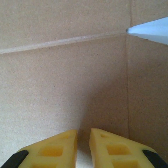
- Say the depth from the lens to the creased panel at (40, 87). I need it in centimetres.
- about 9.9cm
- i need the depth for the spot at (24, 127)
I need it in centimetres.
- about 11.3cm
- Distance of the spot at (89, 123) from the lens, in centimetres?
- about 8.9cm
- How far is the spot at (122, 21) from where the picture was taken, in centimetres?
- about 7.8cm
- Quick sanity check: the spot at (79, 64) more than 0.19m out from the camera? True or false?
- false
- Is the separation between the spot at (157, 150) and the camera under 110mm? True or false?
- true
